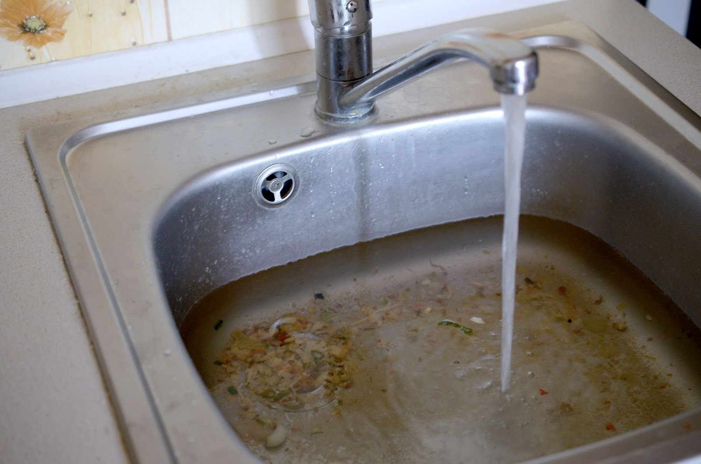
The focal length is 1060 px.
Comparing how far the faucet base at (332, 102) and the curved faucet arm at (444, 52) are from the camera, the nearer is the curved faucet arm.
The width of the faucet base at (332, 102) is 54 mm.
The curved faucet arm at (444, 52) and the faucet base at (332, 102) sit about 188 mm from each other.
